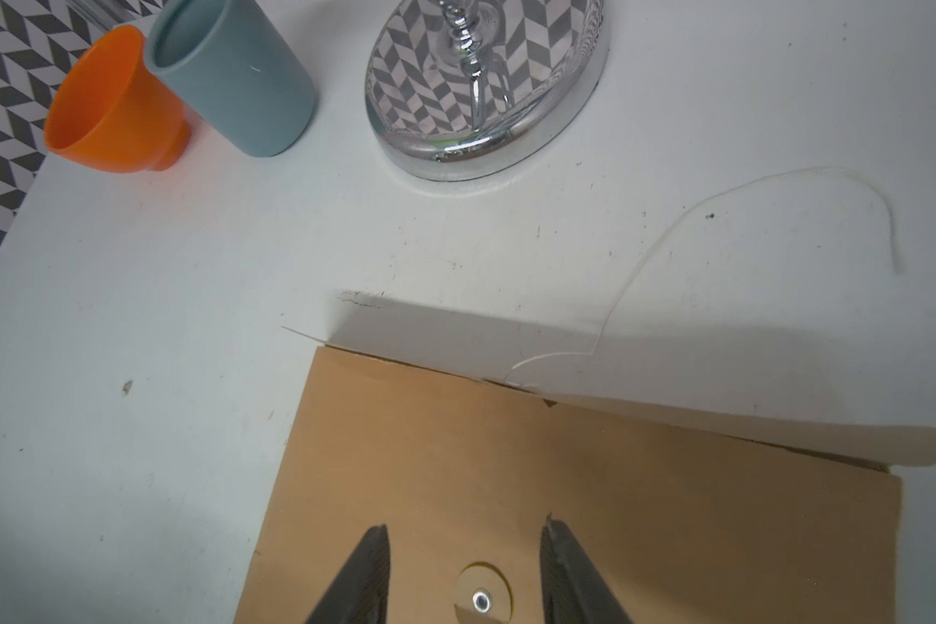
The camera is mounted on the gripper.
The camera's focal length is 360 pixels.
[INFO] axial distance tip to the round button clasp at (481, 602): 0.02 meters
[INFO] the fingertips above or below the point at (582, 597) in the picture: above
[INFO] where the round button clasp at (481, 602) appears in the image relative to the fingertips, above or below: below
